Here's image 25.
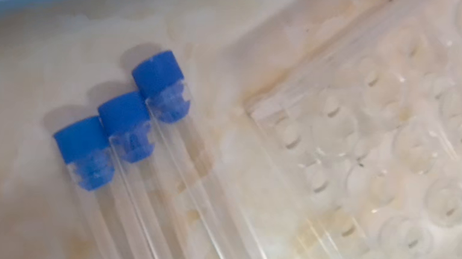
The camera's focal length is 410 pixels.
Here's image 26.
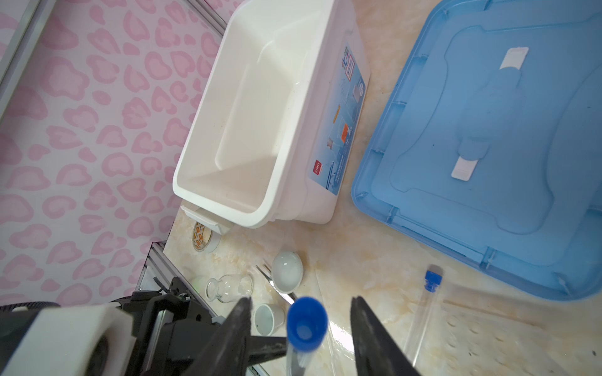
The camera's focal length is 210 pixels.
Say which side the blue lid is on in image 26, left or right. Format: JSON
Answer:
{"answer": "right"}
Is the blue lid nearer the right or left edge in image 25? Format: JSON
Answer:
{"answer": "left"}
